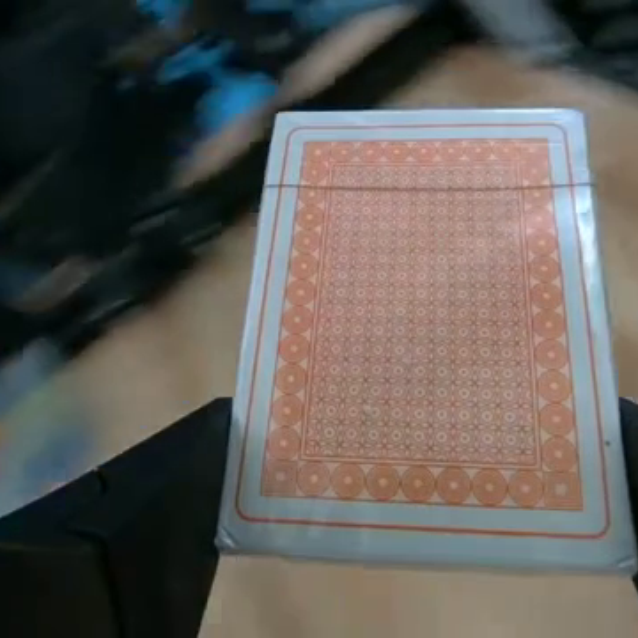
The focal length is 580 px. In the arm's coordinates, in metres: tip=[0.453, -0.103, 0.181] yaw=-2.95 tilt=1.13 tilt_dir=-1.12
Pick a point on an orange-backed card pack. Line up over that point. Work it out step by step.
Orange-backed card pack: at (420, 337)
Going straight down, the gripper lands at: (420, 424)
Offset right in the image ≈ 0.008 m
Offset up in the image ≈ 0.006 m
Image right, in the arm's axes = (cos(yaw), sin(yaw)) = (cos(-2.95), sin(-2.95)) = (-0.982, -0.190)
Image up, in the arm's axes = (-sin(yaw), cos(yaw)) = (0.190, -0.982)
Move = offset right * image right + offset up * image up = 0.008 * (-0.982, -0.190) + 0.006 * (0.190, -0.982) = (-0.007, -0.007) m
New position = tip + move = (0.453, -0.103) + (-0.007, -0.007) = (0.446, -0.110) m
Length of the move = sqrt((-0.007)^2 + (-0.007)^2) = 0.010 m
Lined up before moving (within 0.02 m)? 0.010 < 0.02, so yes
